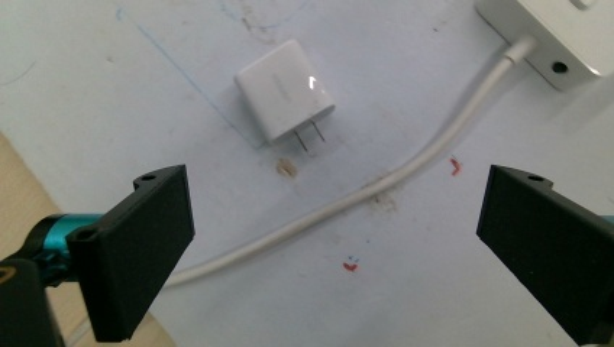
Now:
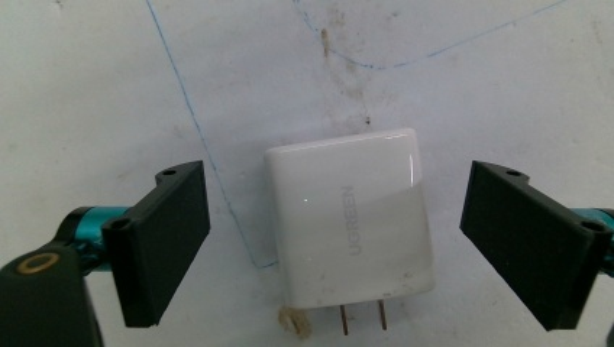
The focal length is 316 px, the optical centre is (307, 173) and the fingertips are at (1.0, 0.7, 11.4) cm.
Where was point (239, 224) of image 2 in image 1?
[238, 130]
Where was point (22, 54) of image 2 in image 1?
[100, 93]
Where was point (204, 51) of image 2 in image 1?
[190, 53]
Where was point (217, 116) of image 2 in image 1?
[208, 81]
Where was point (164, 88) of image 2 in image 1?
[176, 79]
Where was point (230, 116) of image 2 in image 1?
[214, 78]
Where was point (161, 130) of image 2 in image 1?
[181, 100]
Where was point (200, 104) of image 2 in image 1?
[198, 79]
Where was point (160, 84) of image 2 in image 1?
[174, 78]
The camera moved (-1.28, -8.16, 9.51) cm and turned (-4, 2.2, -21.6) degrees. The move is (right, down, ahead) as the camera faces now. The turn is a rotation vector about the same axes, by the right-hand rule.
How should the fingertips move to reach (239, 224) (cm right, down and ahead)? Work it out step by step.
Match in image 1: (238, 130)
Lens distortion: small
With the camera's turn undone = (238, 130) rotated by (4, -2.2, 21.6) degrees = (250, 82)
Shift in y = 82 - 224 = -142 px
Pixels from centre = 82 - 173 = -91 px
Depth = (focal length * move down - pixels from centre * move ahead) / shift = (316 * (-8.16) - (-91) * 9.51) / (-142) = (-2578.56 - (-865.41)) / (-142) = -1713.15 / (-142) = 12.1 cm
Right of the camera = (x - centre x) * depth / focal length = (239 - 307) * 12.1 / 316 = -2.6 cm
Down from the camera = (y - centre y) * depth / focal length = (224 - 173) * 12.1 / 316 = 2.0 cm
From the fingertips = (right, down, depth) - fingertips = (-2.6, 2.0, 12.1) - (1.0, 0.7, 11.4) = (-3.6, 1.3, 0.7) cm
Between the fingers? maybe
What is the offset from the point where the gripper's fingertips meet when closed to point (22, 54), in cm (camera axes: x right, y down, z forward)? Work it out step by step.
Match in image 1: (100, 93)
Lens distortion: small
With the camera's turn undone = (100, 93) rotated by (4, -2.2, 21.6) degrees = (127, -10)
Shift in x = 127 - 22 = 105 px
Pixels from centre = 127 - 307 = -180 px
Depth = (focal length * move right - pixels from centre * move ahead) / shift = (316 * (-1.28) - (-180) * 9.51) / 105 = (-404.48 - (-1711.8)) / 105 = 1307.32 / 105 = 12.5 cm
Right of the camera: about -11.4 cm
Down from the camera: about -4.8 cm
From the fingertips = (right, down, depth) - fingertips = (-11.4, -4.8, 12.5) - (1.0, 0.7, 11.4) = (-12.4, -5.5, 1.1) cm
Between the fingers? no
